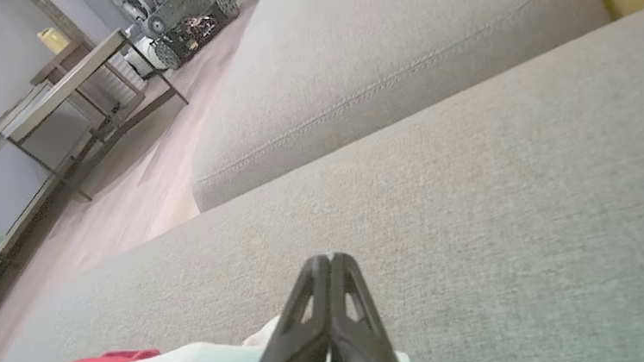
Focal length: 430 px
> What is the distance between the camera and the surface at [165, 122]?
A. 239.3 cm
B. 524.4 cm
A
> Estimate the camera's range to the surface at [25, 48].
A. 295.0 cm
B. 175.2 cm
A
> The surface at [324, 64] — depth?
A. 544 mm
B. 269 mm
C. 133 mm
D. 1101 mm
A
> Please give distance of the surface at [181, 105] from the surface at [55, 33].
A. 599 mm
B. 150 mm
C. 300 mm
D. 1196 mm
D
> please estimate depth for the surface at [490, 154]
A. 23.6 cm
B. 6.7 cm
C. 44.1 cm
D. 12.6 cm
A
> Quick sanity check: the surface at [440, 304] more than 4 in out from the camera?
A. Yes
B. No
A
